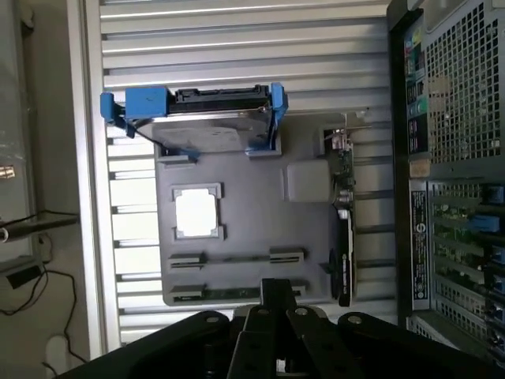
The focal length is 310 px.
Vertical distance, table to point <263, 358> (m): 0.279
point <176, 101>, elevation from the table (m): 0.156
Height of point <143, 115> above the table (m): 0.162
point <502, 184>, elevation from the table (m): 0.148
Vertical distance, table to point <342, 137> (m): 0.080
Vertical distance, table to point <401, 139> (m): 0.018
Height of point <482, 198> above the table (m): 0.127
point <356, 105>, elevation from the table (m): 0.000
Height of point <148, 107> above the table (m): 0.162
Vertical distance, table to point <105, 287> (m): 0.000
